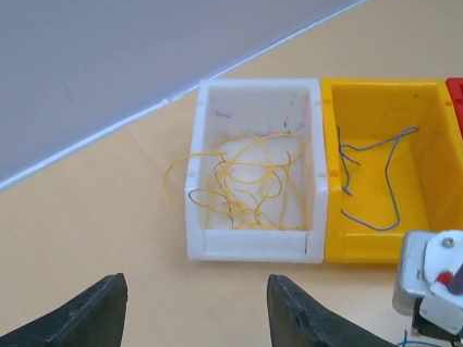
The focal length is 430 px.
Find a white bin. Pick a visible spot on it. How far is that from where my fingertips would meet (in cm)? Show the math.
Where the fingertips would meet: at (195, 282), depth ~ 14.9 cm
White bin: at (254, 109), depth ~ 45.4 cm
Ahead = object depth - fingertip depth = 45.4 - 14.9 = 30.5 cm
Right of the fingertips ~ 5.1 cm
Down from the fingertips ~ -15.1 cm
Distance = sqrt(ahead**2 + right**2 + down**2) = sqrt(30.5**2 + 5.1**2 + (-15.1)**2) = 34.4 cm
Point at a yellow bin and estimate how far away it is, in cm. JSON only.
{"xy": [435, 186], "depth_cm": 40.9}
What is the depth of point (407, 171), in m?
0.45
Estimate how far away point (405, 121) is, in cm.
44.4
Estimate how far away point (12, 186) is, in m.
0.48
